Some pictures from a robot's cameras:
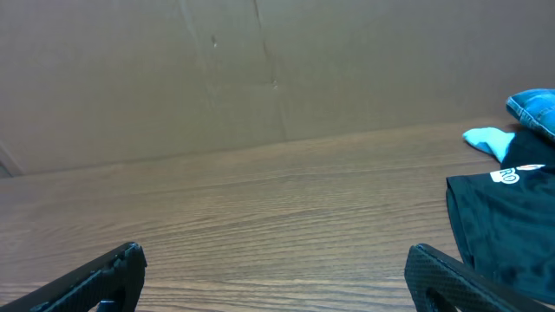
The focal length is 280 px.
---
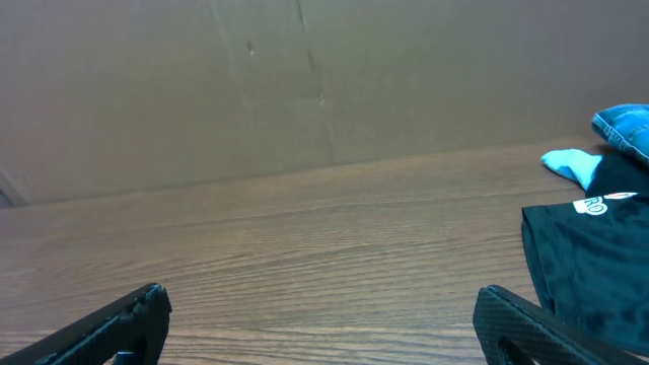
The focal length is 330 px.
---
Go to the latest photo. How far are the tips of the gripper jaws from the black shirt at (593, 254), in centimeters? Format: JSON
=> {"value_cm": 33.2}
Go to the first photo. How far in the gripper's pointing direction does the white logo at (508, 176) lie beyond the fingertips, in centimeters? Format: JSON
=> {"value_cm": 23.2}
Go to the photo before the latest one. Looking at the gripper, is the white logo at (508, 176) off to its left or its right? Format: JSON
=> {"value": "right"}
